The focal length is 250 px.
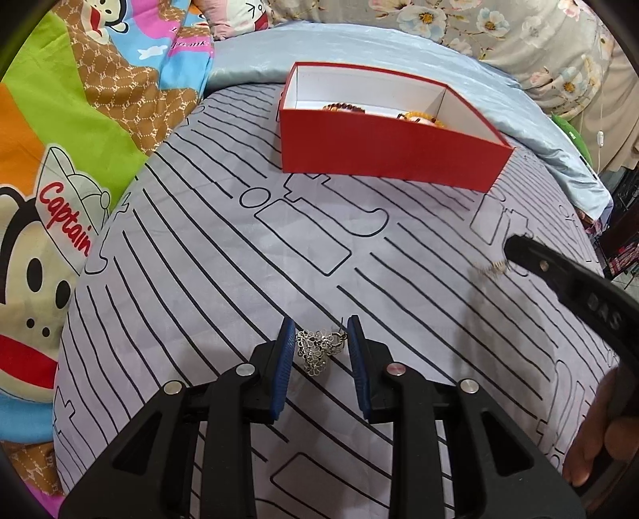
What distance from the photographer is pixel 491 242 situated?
19.0 centimetres

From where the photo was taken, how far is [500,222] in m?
0.204

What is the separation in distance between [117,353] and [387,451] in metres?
0.187

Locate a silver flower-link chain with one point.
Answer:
[318,348]

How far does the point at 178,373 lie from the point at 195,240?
9.7 centimetres

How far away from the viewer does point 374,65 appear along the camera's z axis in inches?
14.03

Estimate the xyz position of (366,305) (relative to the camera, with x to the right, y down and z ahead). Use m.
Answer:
(0.031, 0.030, 0.156)

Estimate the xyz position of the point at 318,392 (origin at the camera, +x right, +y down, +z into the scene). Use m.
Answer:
(-0.001, 0.076, 0.126)

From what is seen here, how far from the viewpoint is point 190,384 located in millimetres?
120

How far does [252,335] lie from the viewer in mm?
141

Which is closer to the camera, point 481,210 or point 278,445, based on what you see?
point 278,445

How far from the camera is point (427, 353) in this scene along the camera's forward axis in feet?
0.462

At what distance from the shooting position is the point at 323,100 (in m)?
0.305

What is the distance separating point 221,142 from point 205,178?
0.063 meters

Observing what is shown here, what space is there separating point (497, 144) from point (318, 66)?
0.809 ft

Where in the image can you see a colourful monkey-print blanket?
(52, 168)

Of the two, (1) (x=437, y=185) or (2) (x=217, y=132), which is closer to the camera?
(1) (x=437, y=185)

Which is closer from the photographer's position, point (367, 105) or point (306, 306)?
point (306, 306)

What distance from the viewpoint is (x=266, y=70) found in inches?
12.37
